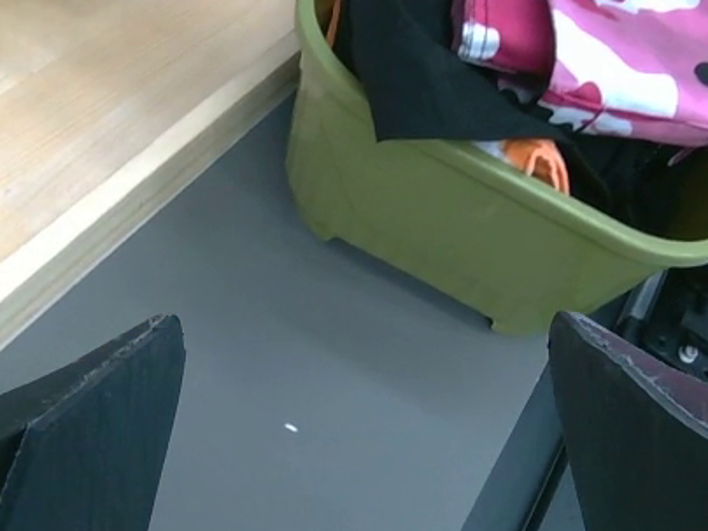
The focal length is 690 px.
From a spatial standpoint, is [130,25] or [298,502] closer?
[298,502]

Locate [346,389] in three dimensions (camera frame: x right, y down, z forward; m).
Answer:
(-0.005, 0.078, 0.436)

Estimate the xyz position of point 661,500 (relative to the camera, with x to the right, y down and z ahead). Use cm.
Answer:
(4.1, 3.1, 9.1)

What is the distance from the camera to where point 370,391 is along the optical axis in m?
0.439

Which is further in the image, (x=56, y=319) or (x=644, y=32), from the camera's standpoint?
(x=56, y=319)

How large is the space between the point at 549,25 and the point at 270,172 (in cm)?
22.8

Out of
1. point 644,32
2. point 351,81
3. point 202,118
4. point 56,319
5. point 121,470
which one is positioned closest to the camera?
point 121,470

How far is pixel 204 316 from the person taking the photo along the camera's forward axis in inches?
17.08

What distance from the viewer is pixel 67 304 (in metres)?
0.415

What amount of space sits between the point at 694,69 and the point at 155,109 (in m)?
0.353

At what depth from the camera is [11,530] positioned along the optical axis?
0.262ft

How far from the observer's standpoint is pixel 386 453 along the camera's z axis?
424 millimetres

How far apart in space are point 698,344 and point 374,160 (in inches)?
11.95

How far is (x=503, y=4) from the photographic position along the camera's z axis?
1.136 ft

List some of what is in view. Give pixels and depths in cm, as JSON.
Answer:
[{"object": "glossy olive plastic bin", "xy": [491, 209], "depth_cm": 35.3}]

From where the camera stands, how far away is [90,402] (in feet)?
0.332

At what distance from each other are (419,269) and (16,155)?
0.276 m

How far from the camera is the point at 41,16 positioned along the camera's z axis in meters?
0.504
